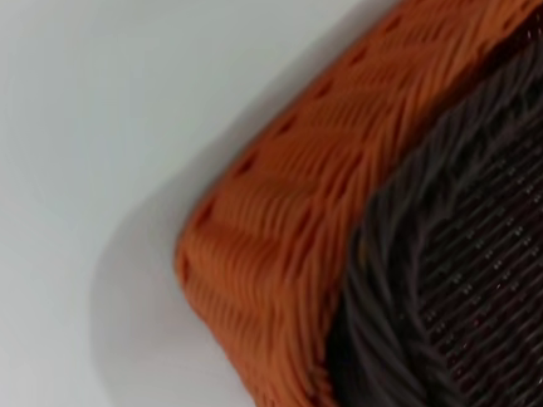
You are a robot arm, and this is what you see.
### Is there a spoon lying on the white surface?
No, there is no spoon on the white surface.

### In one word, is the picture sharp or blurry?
Blurry

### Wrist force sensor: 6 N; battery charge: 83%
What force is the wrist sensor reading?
The wrist force sensor is reading 6 N.

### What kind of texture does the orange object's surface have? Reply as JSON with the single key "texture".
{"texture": "woven"}

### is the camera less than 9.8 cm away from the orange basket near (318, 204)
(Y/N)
N

